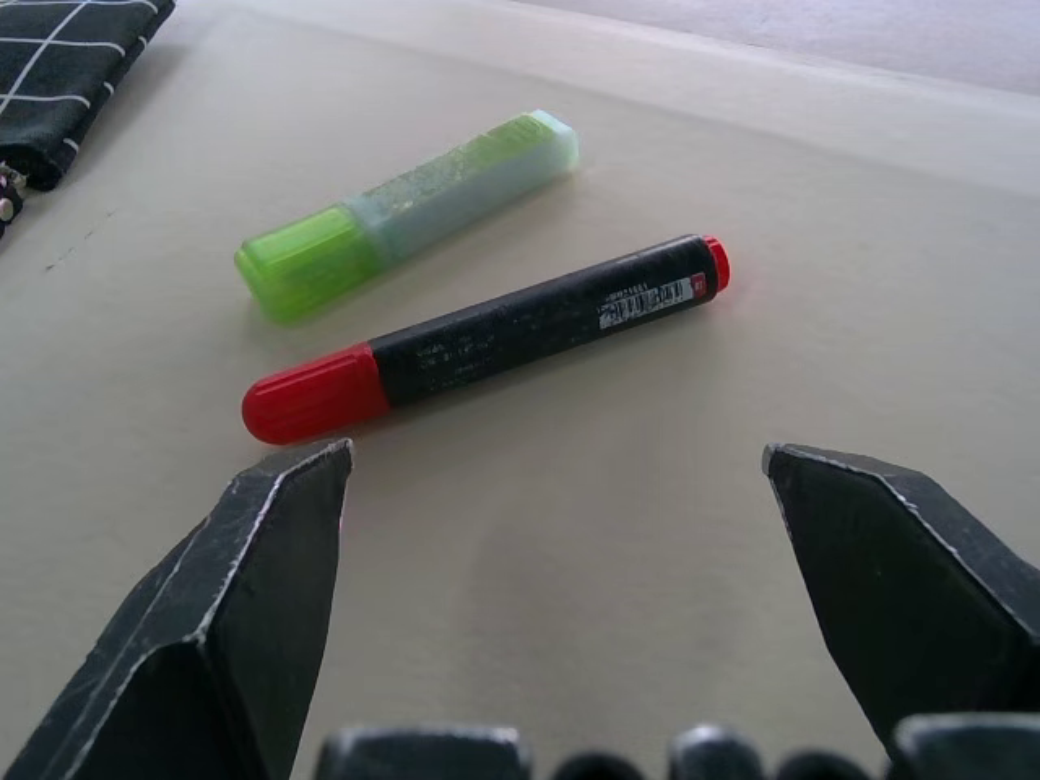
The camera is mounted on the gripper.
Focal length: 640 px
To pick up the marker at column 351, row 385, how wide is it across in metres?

Approx. 0.017 metres

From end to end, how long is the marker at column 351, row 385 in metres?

Approx. 0.120 metres

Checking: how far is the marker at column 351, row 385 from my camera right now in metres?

Approx. 0.146 metres

